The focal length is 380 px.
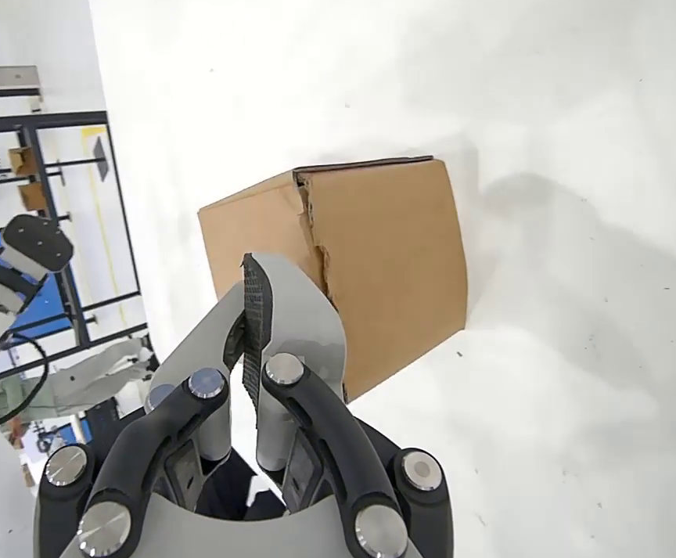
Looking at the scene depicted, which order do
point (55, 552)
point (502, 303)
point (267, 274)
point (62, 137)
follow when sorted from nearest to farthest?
point (55, 552) < point (267, 274) < point (502, 303) < point (62, 137)

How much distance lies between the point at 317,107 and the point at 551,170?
126 mm

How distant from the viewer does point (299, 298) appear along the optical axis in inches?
3.91

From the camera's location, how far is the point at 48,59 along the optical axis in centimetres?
263.1

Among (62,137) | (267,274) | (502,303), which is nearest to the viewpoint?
(267,274)

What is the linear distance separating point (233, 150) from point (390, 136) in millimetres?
147

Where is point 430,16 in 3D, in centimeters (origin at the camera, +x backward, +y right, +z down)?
(-16.0, 3.7, -10.6)

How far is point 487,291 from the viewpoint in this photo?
0.592 ft

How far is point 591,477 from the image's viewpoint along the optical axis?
6.70 inches

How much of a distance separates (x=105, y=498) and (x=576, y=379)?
17.0 cm

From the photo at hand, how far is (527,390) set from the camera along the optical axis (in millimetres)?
180

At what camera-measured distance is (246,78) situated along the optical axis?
9.83 inches

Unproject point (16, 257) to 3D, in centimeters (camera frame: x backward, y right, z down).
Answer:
(-27.1, -27.6, -1.7)

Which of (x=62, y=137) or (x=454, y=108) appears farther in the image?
(x=62, y=137)

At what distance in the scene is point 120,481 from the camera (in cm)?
5.6

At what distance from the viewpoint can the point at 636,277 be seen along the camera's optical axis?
142 millimetres

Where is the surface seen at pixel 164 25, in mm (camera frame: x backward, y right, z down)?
(-297, -150, -218)

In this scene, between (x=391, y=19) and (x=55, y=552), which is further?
(x=391, y=19)

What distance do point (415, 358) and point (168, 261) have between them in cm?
38.3

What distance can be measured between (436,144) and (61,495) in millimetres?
178

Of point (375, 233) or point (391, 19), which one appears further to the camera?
point (391, 19)

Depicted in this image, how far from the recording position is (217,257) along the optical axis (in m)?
0.170

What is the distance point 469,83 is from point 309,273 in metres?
0.102
